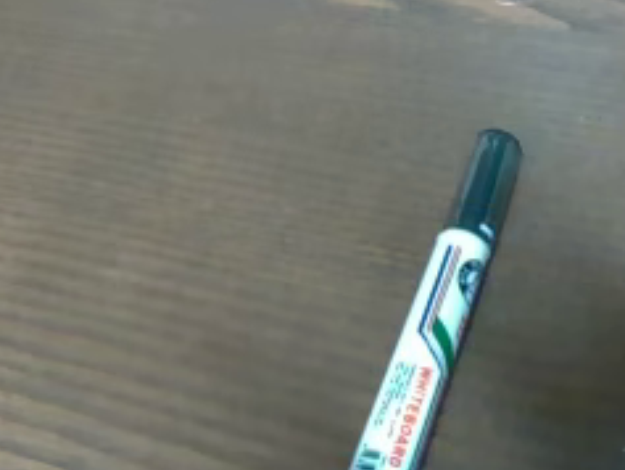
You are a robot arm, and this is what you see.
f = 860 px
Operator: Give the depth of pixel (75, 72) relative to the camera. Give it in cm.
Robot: About 30.7 cm.
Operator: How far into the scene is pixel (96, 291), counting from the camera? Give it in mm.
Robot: About 255 mm.
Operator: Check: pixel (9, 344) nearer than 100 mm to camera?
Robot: No.
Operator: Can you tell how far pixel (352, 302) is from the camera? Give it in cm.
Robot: About 23.9 cm.
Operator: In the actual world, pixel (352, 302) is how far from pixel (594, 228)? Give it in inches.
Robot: About 2.9 in.
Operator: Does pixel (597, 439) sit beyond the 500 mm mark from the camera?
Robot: No.
